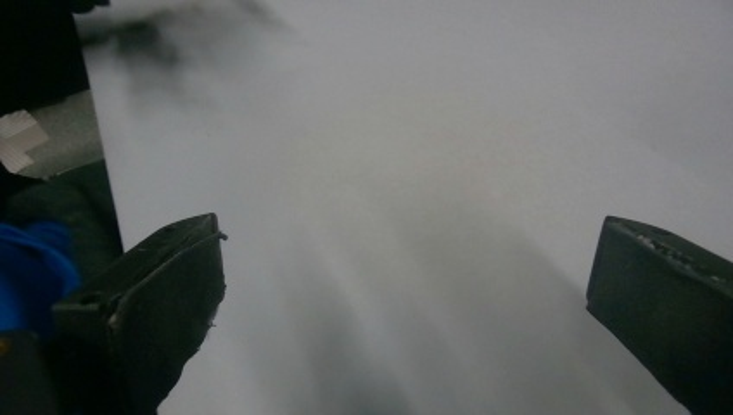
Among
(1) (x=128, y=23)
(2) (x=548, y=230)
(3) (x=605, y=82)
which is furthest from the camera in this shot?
(1) (x=128, y=23)

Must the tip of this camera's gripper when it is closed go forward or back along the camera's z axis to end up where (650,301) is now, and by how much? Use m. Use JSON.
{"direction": "back", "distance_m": 0.040}

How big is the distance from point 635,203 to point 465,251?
0.277 ft

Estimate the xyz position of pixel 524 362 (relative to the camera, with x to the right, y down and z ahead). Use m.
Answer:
(0.059, 0.057, 0.138)

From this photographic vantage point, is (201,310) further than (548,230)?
No

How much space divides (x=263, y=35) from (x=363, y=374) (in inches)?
10.96

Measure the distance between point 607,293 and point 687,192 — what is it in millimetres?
136

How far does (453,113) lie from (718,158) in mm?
133

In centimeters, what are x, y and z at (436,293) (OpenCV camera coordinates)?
(3.0, 3.6, 15.8)

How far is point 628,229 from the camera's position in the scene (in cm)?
7.8

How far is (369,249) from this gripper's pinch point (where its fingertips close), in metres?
0.06

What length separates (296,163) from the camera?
21.4 centimetres

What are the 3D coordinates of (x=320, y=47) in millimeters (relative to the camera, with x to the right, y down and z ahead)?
(-35, -123, 288)

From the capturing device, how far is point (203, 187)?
20.9 centimetres

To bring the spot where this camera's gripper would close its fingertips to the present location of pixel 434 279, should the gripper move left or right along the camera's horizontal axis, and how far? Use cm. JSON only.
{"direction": "right", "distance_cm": 2.1}

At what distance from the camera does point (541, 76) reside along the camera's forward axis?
0.785ft

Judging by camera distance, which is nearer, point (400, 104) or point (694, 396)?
point (694, 396)

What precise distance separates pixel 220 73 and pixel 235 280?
17.9 centimetres

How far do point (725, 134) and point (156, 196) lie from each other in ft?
1.00

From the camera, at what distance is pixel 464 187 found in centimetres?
19.1

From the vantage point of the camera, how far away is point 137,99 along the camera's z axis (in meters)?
0.27

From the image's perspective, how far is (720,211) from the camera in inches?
6.60

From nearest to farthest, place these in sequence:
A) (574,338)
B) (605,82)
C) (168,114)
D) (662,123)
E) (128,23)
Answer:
(574,338)
(662,123)
(605,82)
(168,114)
(128,23)

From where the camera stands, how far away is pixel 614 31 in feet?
0.86

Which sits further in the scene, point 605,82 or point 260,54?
point 260,54

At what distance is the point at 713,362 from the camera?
6.2 cm

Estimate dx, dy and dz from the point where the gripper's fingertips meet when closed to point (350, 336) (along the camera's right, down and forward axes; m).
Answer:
(-0.015, 0.045, 0.038)
